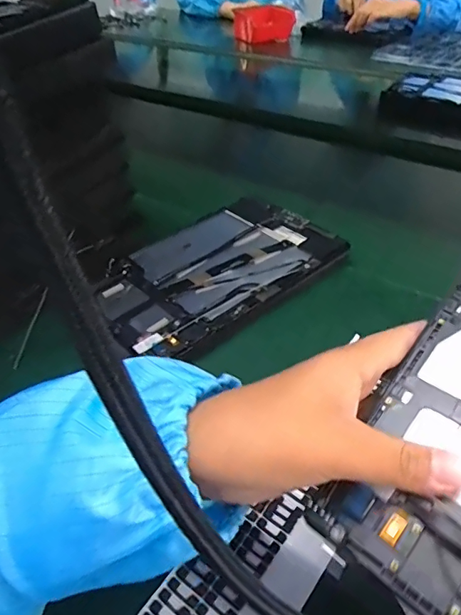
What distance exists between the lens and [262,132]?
50.76 inches

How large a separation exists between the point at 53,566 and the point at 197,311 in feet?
0.84

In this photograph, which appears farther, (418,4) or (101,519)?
(418,4)

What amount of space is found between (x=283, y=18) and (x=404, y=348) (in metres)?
1.18

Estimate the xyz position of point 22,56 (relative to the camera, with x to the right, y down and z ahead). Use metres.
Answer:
(-0.145, -0.176, 0.339)

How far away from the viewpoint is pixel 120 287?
1.488ft

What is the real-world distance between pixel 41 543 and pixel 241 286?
0.29 m

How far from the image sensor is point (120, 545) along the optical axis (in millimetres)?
170

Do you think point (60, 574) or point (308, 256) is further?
point (308, 256)

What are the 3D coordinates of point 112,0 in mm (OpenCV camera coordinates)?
(-356, -936, 1460)

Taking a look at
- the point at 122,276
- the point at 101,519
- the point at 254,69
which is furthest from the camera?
the point at 254,69

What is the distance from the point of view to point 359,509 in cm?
17.6

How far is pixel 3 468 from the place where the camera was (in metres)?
0.19

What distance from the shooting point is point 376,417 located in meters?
0.20

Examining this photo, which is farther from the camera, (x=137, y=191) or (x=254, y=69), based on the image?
(x=254, y=69)

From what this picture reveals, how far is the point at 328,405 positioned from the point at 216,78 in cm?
172.7

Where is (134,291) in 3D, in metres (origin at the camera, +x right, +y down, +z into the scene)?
(-0.088, -0.015, 0.443)

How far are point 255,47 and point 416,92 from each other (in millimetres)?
542

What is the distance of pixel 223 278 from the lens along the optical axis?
44.8cm

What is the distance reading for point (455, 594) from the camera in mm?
153

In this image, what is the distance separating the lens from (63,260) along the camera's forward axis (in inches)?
17.57

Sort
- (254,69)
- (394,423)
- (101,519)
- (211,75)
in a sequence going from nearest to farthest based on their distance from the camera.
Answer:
(101,519) < (394,423) < (254,69) < (211,75)

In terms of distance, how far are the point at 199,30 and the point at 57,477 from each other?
1.61m
